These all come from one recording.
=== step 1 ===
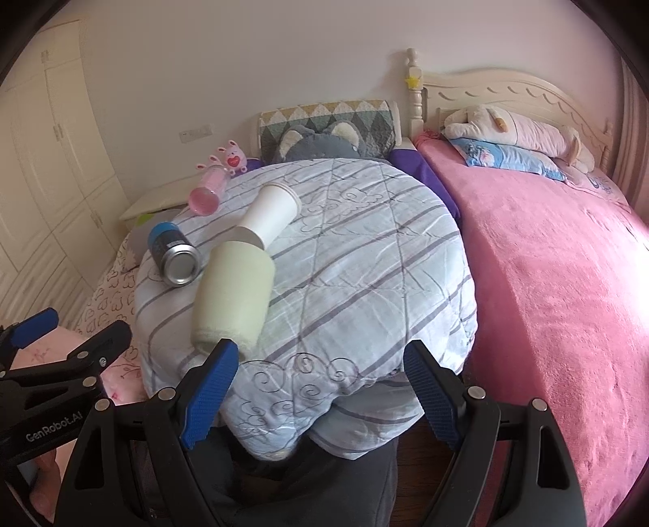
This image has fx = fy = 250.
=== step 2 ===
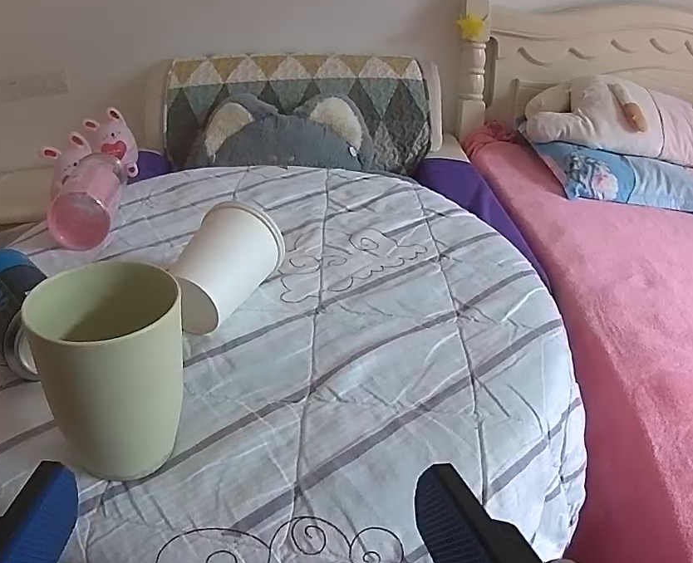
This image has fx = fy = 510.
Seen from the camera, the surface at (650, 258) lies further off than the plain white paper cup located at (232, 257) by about 19.2in.
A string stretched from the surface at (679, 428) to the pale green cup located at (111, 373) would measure 24.0in.
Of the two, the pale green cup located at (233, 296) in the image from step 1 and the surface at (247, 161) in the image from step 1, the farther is the surface at (247, 161) in the image from step 1.
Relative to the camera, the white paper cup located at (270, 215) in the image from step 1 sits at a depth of 13.0in.
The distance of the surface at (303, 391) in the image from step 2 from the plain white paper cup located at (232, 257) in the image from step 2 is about 4.5in.
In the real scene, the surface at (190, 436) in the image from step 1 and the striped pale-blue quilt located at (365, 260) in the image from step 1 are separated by 10.7in, point to point.
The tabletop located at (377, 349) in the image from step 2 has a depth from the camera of 13.8in.
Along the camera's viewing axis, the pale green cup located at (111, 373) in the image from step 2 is 8.0in out.
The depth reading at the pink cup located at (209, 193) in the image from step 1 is 17.2in.
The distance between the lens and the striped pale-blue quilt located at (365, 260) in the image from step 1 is 11.9in.
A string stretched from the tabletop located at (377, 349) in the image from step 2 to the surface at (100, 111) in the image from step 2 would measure 56.2in.
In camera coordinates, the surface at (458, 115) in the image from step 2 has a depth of 54.2in.
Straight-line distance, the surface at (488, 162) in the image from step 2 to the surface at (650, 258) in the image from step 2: 19.7in.
